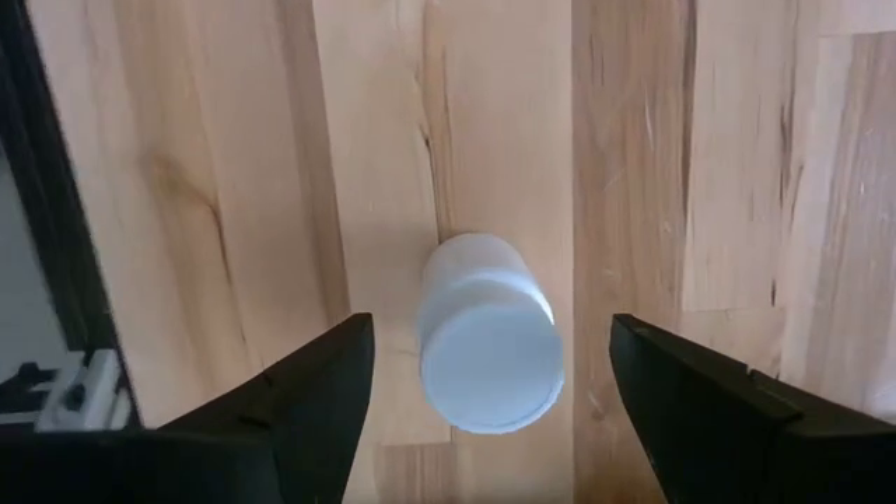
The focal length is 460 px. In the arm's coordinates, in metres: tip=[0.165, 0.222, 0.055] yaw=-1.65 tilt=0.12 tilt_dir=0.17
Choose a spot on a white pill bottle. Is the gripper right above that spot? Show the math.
White pill bottle: pixel (489, 333)
Where the gripper would land: (500, 329)
Offset right in the picture ≈ -0.003 m
Offset up in the picture ≈ -0.001 m
Picture right, in the arm's axes = (cos(yaw), sin(yaw)) = (cos(-1.65), sin(-1.65)) = (-0.079, -0.997)
Picture up, in the arm's axes = (-sin(yaw), cos(yaw)) = (0.997, -0.079)
Move = offset right · picture right + offset up · picture up = -0.003 · (-0.079, -0.997) + (-0.001) · (0.997, -0.079) = (-0.001, 0.003) m
Target = tip + move = (0.165, 0.222) + (-0.001, 0.003) = (0.164, 0.225) m
Length of the move = √((-0.001)² + 0.003²) = 0.003 m
Lined up (within 0.02 m)? 0.003 < 0.02, so yes
